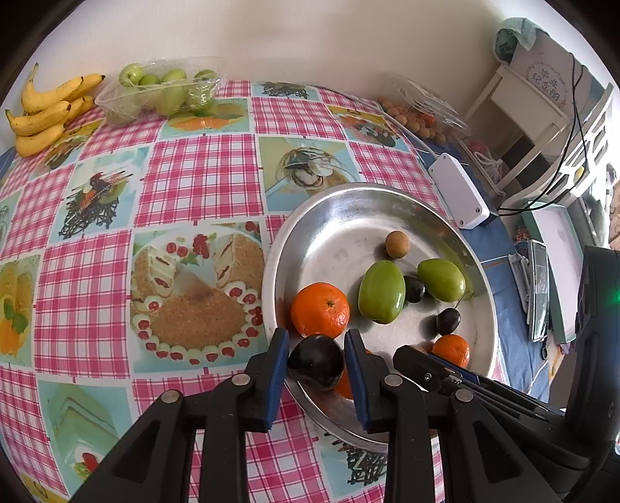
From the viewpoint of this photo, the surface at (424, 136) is 14.9 in away.
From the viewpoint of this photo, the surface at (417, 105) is 11.7 in away.
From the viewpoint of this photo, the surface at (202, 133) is 8.9 in away.
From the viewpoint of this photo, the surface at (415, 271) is 8.9 in away.
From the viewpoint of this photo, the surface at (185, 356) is 5.6 in away.
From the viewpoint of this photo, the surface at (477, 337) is 7.9 in away.
